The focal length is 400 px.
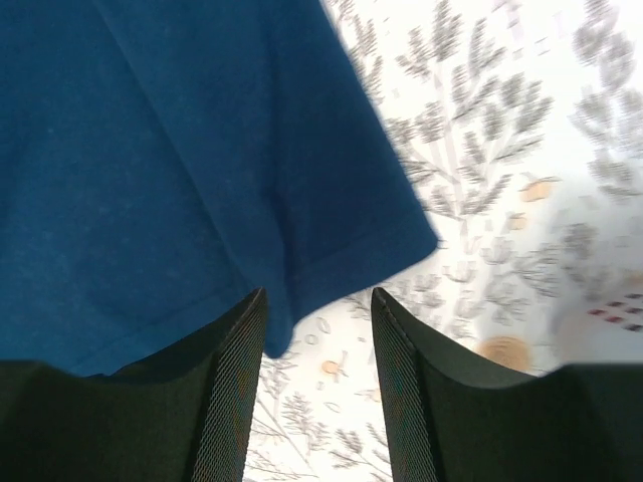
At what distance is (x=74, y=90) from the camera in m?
0.180

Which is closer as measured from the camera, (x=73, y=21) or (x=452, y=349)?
(x=452, y=349)

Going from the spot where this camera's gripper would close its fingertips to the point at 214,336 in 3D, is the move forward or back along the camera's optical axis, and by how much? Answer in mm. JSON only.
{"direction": "back", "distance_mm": 53}

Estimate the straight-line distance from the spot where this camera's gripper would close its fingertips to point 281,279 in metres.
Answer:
0.055

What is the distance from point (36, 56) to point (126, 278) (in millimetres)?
111

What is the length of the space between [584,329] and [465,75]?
0.468 ft

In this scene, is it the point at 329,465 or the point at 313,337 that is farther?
the point at 329,465

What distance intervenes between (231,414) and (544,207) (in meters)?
0.193

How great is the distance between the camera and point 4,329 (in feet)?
0.717

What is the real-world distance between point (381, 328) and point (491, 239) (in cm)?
12.3

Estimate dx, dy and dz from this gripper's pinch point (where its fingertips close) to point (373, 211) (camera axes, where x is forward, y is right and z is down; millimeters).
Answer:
(52, 28, -37)

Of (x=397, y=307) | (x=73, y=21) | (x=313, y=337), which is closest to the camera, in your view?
(x=397, y=307)

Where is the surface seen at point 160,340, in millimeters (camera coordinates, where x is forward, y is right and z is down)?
(222, -91, 54)

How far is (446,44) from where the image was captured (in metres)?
0.182

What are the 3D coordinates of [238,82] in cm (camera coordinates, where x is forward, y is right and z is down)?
(17.8, -3.8, -7.4)

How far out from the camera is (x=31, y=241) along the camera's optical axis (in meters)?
0.203

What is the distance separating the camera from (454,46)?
18.3 centimetres

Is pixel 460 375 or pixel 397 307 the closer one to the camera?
pixel 460 375

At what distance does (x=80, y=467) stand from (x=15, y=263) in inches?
8.43

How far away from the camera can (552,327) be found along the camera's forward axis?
23.4cm

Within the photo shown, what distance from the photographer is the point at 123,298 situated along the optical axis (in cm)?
21.5

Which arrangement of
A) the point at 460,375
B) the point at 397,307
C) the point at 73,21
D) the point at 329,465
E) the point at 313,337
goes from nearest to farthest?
1. the point at 460,375
2. the point at 397,307
3. the point at 73,21
4. the point at 313,337
5. the point at 329,465

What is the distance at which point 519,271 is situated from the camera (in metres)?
0.221

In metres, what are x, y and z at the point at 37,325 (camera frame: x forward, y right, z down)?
(0.219, -0.159, 0.045)

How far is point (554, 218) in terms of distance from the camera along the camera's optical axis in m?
0.212

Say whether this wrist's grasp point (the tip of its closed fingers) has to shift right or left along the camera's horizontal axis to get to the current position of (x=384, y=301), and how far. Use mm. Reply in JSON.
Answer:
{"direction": "right", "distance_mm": 21}

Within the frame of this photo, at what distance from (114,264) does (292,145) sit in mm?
114
